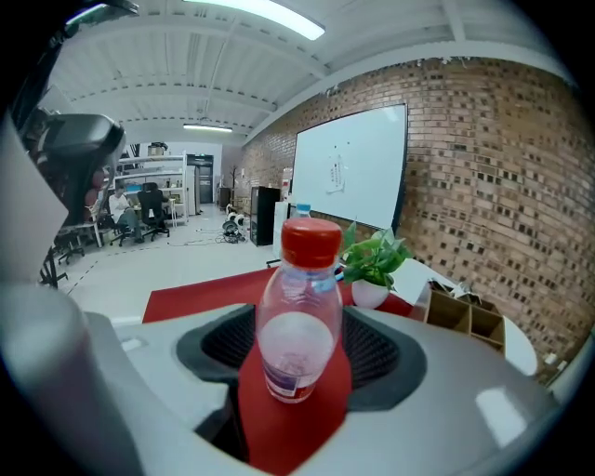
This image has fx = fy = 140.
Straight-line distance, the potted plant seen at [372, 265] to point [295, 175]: 155.1 cm.
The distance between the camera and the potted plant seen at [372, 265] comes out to 27.2 cm.
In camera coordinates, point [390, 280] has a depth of 28.2 cm.
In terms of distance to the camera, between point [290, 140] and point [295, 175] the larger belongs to point [290, 140].
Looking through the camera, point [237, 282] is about 36.4 cm away.
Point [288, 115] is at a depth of 201.3 cm.
